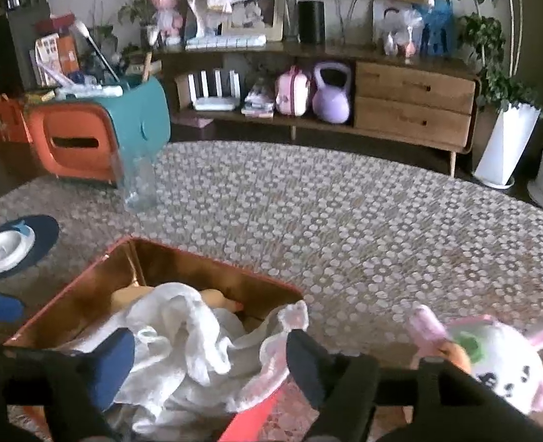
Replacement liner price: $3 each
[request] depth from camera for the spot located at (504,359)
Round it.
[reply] 20 centimetres
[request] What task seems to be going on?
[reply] The gripper seems to be handling items at an open container, perhaps picking something up or putting it in.
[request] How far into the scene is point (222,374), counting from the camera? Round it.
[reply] 22 centimetres
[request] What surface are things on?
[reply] They are on a speckled grey surface that looks like carpet or stone.
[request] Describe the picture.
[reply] Dark gripper fingers are in front of a reddish-brown container holding crumpled white plastic, with a colourful toy-like object to the right and a wooden cabinet behind.
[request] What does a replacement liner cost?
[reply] $3 each
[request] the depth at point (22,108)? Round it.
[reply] 202 centimetres
